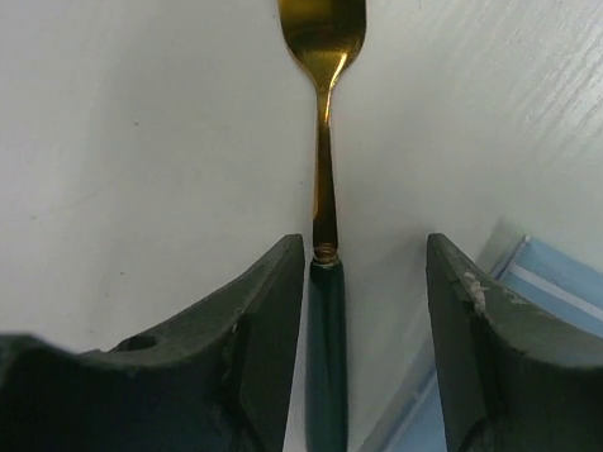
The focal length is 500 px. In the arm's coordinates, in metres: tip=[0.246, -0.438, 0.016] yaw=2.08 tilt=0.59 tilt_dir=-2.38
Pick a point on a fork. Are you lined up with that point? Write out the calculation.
Fork: at (322, 17)
Spot straight below the gripper: (363, 242)
Offset right in the picture ≈ -0.010 m
Offset up in the picture ≈ 0.065 m
Picture right, in the arm's axes = (cos(yaw), sin(yaw)) = (cos(2.08), sin(2.08)) = (-0.487, 0.873)
Picture up, in the arm's axes = (-sin(yaw), cos(yaw)) = (-0.873, -0.487)
Move = offset right × picture right + offset up × picture up = -0.010 × (-0.487, 0.873) + 0.065 × (-0.873, -0.487) = (-0.052, -0.040) m
Goal = tip + move = (0.246, -0.438) + (-0.052, -0.040) = (0.194, -0.478) m
Length of the move = √((-0.052)² + (-0.040)²) = 0.066 m
Lined up (within 0.02 m)? 0.066 ≥ 0.02, so no
